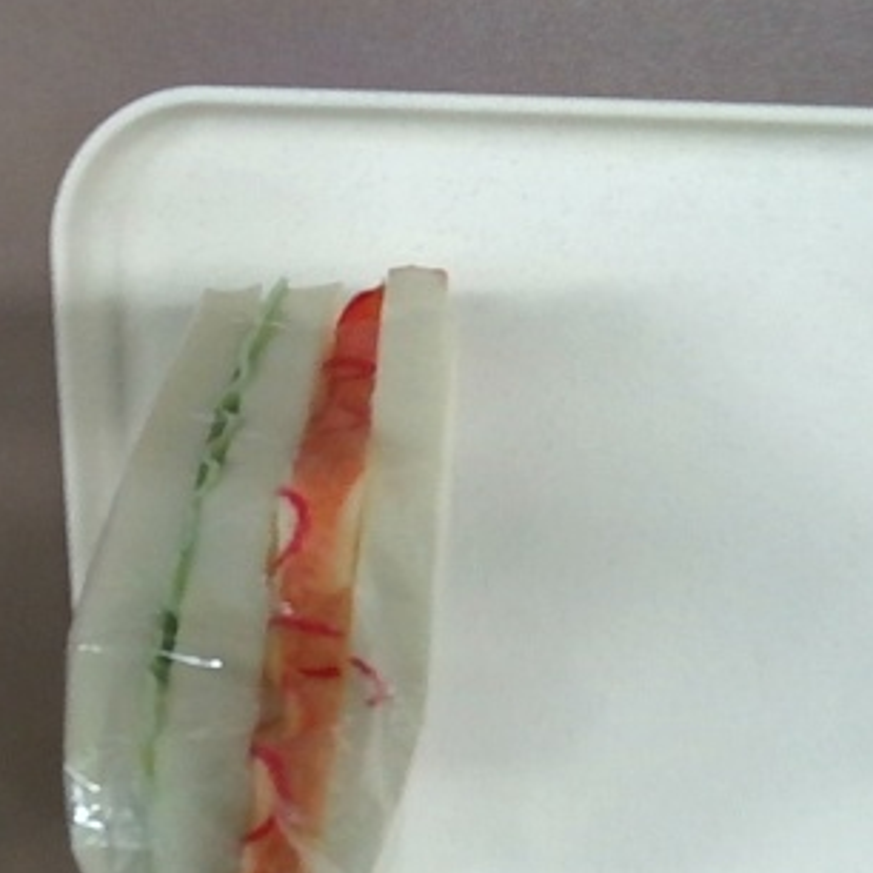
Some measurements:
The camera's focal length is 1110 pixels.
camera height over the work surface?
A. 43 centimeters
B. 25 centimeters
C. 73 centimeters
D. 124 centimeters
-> B. 25 centimeters
